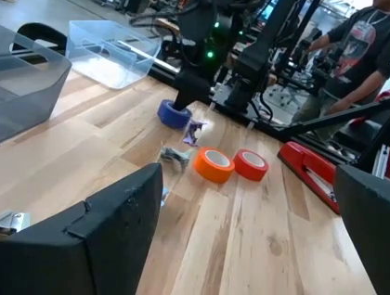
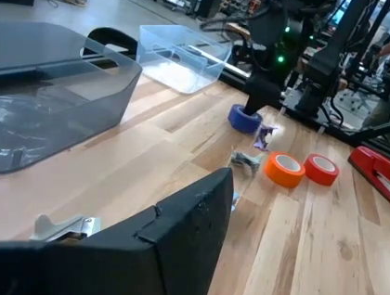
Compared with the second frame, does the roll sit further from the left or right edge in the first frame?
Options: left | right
right
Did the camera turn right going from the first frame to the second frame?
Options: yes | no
no
